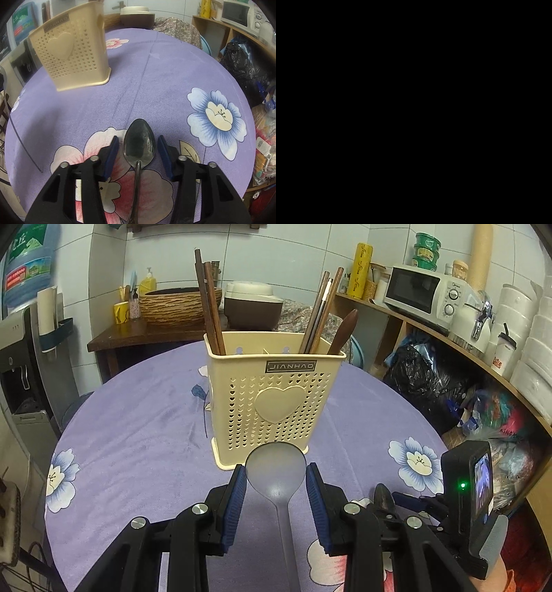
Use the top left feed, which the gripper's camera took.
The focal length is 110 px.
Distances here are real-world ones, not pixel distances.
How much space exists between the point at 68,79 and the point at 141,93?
0.151 metres

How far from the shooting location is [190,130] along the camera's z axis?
5.31 inches

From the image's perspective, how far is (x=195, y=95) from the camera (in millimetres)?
173

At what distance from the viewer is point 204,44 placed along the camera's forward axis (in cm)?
67.4

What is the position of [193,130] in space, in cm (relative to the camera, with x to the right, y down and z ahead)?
(7.8, 2.7, 13.4)

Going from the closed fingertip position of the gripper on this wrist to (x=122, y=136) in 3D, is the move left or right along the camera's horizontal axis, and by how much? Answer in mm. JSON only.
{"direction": "left", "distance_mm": 21}

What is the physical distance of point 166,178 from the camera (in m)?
0.100

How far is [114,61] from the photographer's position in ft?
0.820

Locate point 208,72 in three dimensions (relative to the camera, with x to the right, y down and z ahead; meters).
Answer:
(0.187, -0.103, 0.222)

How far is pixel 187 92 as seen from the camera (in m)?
0.178

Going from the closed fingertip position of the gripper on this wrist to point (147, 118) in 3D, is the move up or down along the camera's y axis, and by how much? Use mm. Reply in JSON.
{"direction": "up", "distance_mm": 26}

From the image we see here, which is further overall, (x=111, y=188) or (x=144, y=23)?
(x=144, y=23)

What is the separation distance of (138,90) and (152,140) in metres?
0.096

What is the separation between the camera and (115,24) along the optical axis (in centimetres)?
60.7

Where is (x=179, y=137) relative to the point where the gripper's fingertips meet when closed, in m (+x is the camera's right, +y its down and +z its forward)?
(0.052, -0.002, 0.000)

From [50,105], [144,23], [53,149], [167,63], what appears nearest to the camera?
[53,149]

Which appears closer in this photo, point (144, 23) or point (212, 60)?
point (212, 60)

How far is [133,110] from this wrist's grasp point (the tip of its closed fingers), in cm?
4.8

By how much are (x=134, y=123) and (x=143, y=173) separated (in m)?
0.059

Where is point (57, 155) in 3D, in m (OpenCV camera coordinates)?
(-0.119, 0.065, 0.111)

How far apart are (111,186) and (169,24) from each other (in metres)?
0.828

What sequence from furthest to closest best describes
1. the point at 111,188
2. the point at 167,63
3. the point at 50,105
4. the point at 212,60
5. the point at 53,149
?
the point at 212,60
the point at 167,63
the point at 50,105
the point at 53,149
the point at 111,188

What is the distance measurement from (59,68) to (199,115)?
263 millimetres

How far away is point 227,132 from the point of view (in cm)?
12.7

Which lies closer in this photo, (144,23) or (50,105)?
(50,105)

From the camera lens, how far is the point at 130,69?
221 mm

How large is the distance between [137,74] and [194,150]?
0.173 m
